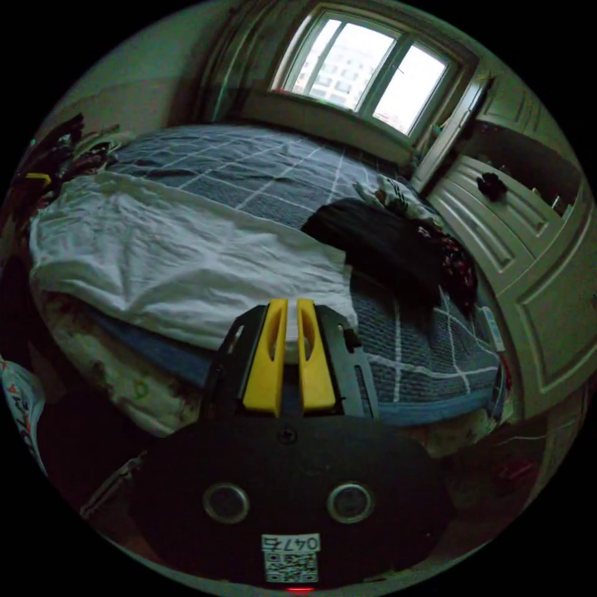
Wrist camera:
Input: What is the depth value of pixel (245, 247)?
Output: 33.1 centimeters
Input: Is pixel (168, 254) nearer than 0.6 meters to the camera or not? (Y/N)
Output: Y
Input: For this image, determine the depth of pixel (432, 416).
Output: 24.9 centimeters
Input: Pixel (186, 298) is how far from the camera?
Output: 23.2 centimeters
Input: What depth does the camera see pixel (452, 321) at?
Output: 42.5 centimeters
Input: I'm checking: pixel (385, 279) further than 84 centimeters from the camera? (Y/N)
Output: N
